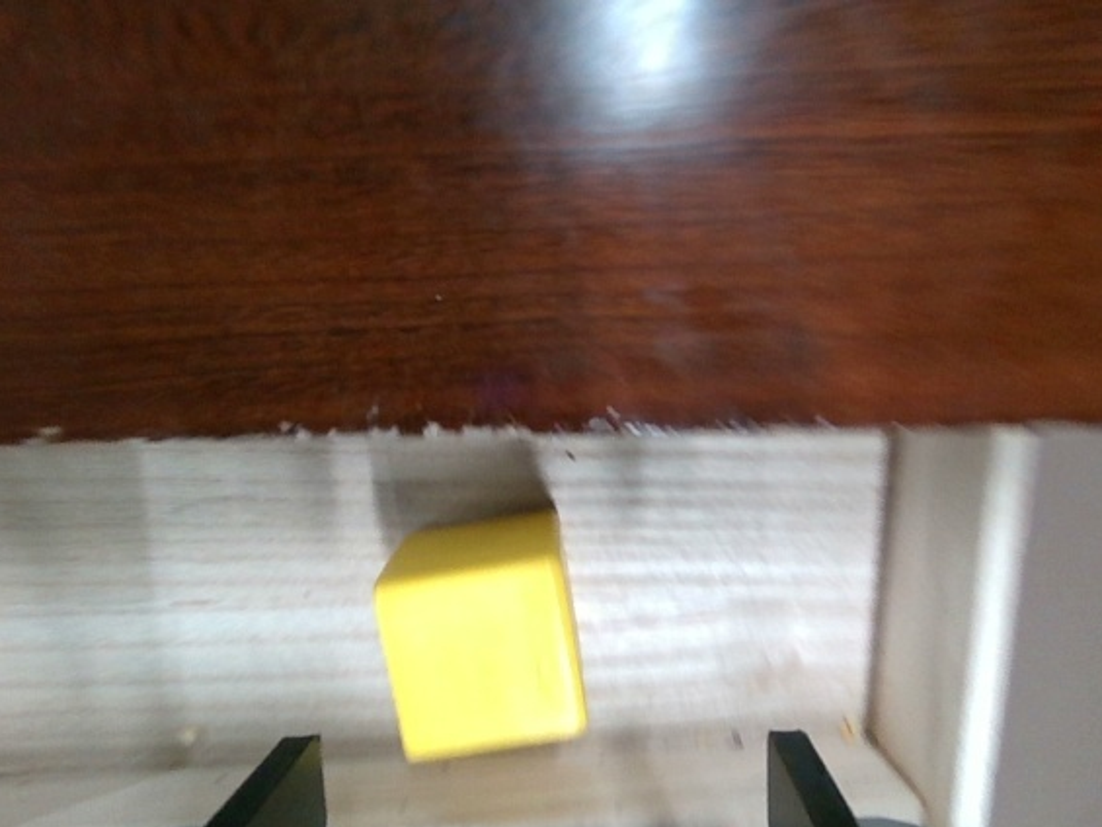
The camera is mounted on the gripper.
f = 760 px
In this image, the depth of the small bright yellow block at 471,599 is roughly 18.5 cm.
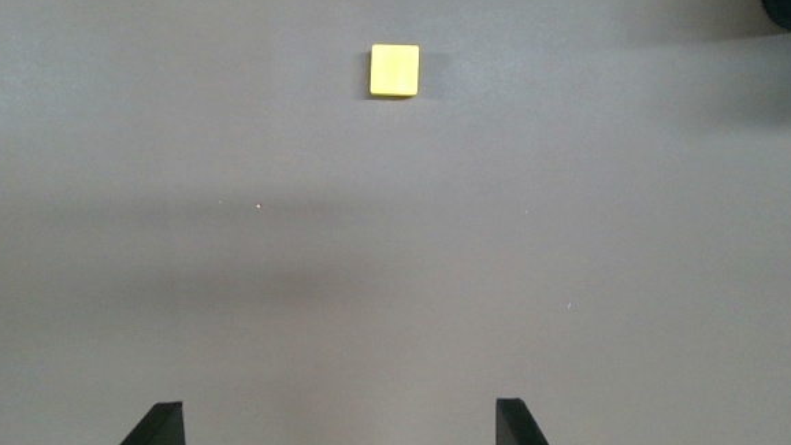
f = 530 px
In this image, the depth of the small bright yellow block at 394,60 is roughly 54.6 cm.
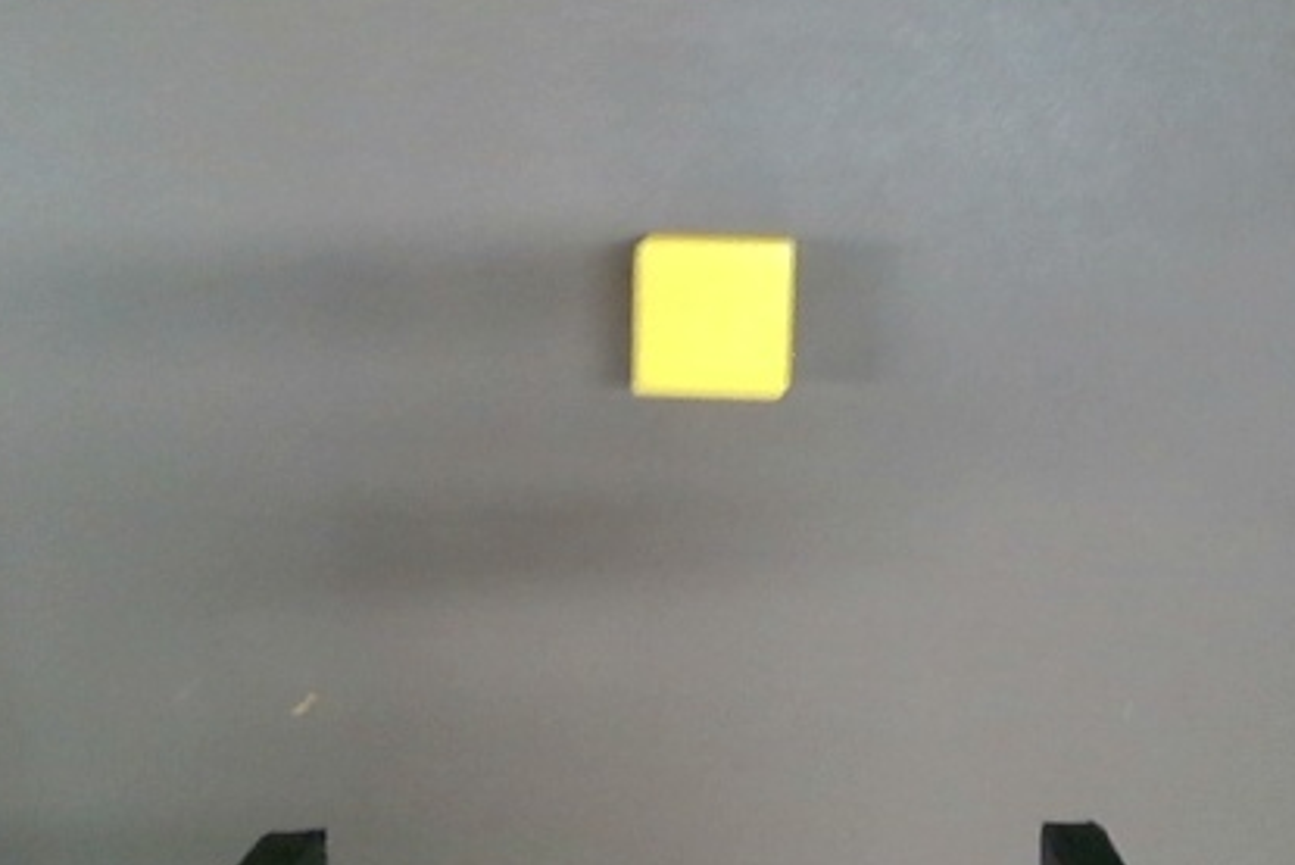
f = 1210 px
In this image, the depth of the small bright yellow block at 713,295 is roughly 38.1 cm.
